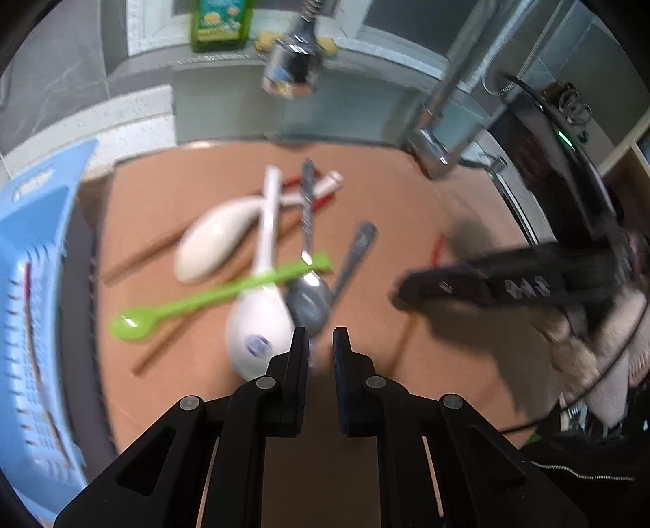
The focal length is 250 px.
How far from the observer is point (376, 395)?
70mm

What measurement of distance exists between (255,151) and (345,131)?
150 millimetres

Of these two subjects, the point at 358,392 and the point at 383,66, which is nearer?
the point at 358,392

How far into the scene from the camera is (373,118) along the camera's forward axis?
0.304 metres

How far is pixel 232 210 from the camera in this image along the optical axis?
0.545 feet

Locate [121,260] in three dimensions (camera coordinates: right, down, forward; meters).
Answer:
(-0.166, -0.008, 0.159)

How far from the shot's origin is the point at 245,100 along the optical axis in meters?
0.233

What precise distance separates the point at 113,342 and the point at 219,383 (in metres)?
0.092

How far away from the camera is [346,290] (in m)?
0.190

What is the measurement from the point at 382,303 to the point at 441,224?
0.422ft

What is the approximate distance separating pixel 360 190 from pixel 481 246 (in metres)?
0.164

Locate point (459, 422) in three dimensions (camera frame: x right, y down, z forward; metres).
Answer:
(0.040, 0.044, 0.054)

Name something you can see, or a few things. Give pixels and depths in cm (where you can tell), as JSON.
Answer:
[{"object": "green bottle", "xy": [222, 20]}, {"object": "light blue perforated basket", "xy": [29, 284]}, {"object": "green plastic spoon", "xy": [203, 298], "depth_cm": 15.4}]

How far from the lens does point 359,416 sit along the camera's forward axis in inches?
2.66

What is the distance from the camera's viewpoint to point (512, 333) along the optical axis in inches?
8.74

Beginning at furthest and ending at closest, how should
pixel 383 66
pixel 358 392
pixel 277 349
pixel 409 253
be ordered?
pixel 383 66 → pixel 409 253 → pixel 277 349 → pixel 358 392

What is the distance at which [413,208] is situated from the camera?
25.0cm

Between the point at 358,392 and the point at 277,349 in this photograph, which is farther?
the point at 277,349
